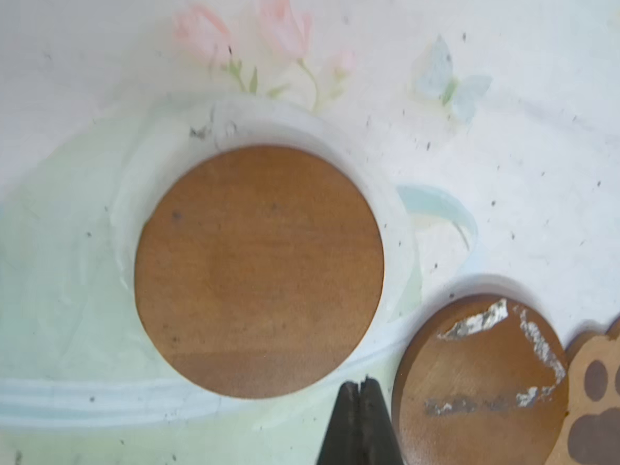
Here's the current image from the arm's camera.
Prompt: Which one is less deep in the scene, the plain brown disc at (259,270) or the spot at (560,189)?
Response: Going with the plain brown disc at (259,270).

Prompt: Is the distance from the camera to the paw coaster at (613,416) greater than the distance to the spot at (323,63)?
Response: yes

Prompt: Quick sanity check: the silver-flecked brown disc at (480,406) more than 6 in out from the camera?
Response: yes

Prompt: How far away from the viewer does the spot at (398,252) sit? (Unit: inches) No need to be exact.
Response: Roughly 7 in from the viewpoint.

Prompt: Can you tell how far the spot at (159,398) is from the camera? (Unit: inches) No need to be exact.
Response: About 7 in.

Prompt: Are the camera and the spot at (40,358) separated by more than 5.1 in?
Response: yes

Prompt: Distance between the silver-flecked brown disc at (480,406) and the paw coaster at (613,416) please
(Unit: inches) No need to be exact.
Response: Just about 4 in.

